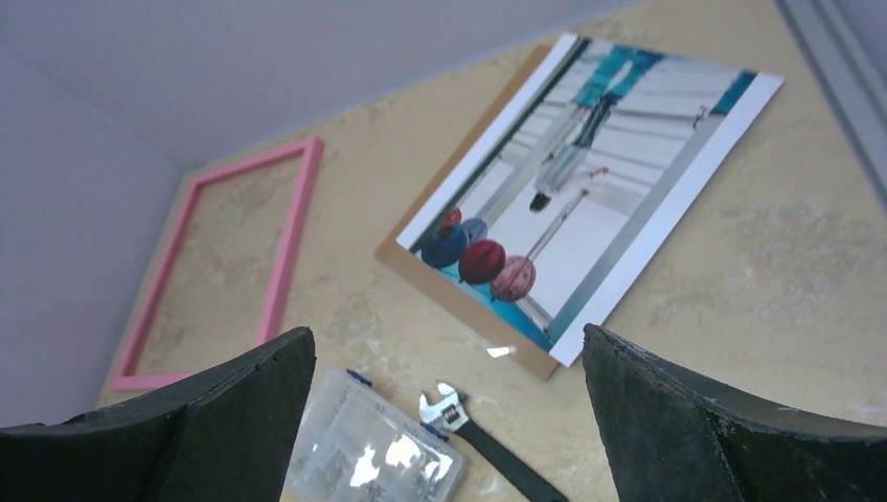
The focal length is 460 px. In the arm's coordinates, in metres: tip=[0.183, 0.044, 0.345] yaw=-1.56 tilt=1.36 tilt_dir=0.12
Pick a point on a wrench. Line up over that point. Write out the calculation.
Wrench: pixel (445, 415)
Where the gripper would land: (611, 449)
Gap right in the picture ~ -0.163 m
Gap up in the picture ~ 0.042 m
Picture right, in the arm's axes = (cos(yaw), sin(yaw)) = (cos(-1.56), sin(-1.56)) = (0.011, -1.000)
Picture up, in the arm's axes = (-sin(yaw), cos(yaw)) = (1.000, 0.011)
Move = gap right * picture right + gap up * picture up = -0.163 * (0.011, -1.000) + 0.042 * (1.000, 0.011) = (0.040, 0.163) m
Target = tip + move = (0.183, 0.044) + (0.040, 0.163) = (0.223, 0.207) m
Length of the move = sqrt(0.040**2 + 0.163**2) = 0.168 m
Lined up to begin with (within 0.02 m)? 0.168 >= 0.02, so no
